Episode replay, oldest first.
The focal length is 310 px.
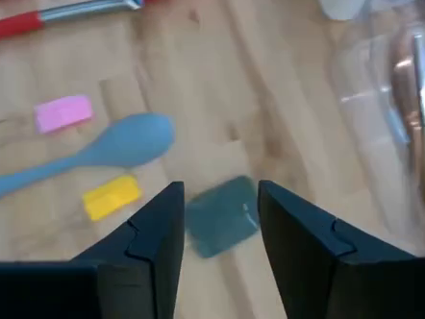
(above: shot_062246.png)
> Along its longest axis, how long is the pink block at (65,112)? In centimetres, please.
6.2 centimeters
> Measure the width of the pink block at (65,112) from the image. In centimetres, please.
3.2 centimeters
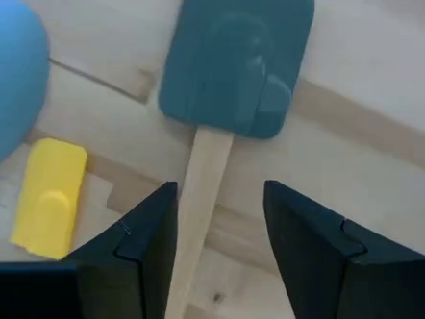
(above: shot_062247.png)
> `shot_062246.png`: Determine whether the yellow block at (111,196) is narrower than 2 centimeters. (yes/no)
no
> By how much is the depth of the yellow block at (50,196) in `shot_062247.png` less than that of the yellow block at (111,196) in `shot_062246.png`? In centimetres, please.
17.5 centimeters
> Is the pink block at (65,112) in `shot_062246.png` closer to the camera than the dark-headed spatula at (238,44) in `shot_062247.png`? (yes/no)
no
